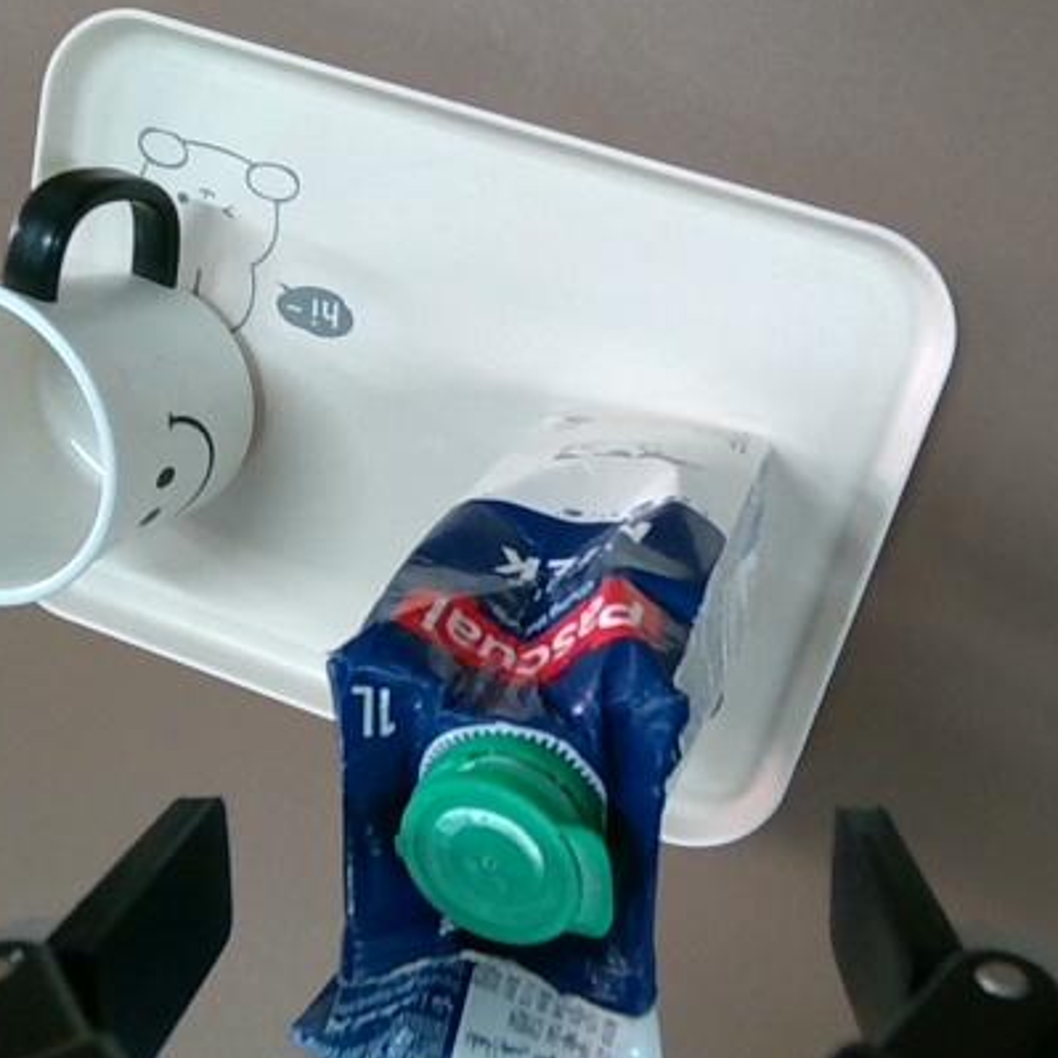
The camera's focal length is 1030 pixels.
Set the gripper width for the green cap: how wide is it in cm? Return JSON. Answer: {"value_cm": 3.2}
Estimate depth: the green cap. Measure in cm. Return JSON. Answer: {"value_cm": 15.3}
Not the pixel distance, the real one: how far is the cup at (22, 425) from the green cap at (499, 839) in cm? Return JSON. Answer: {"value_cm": 28.7}
